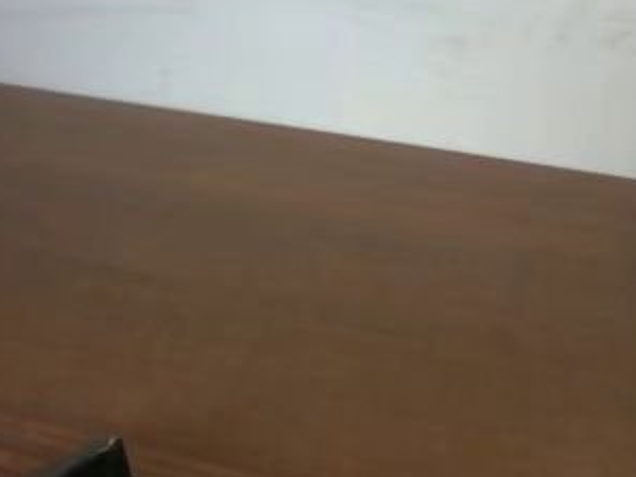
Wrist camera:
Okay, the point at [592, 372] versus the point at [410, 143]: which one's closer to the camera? The point at [592, 372]
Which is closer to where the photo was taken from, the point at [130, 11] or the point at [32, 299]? The point at [32, 299]
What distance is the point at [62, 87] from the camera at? About 719 mm
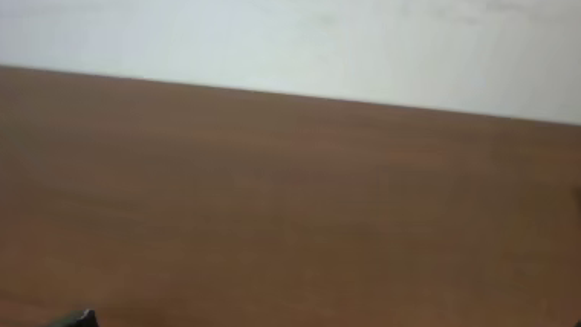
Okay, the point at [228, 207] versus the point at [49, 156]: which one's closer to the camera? The point at [228, 207]
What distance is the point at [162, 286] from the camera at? About 347 mm
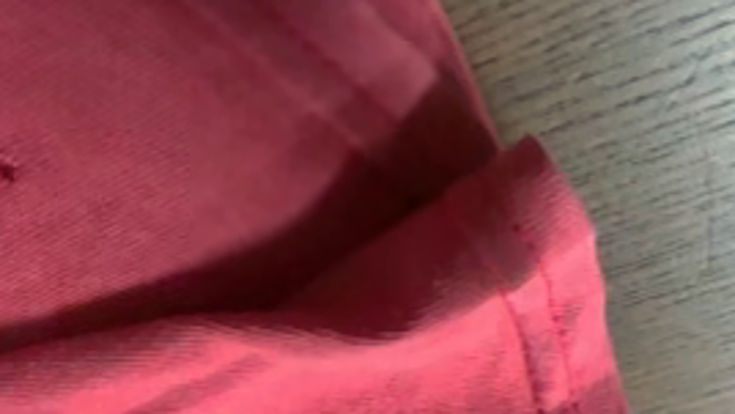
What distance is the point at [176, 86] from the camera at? About 122 mm
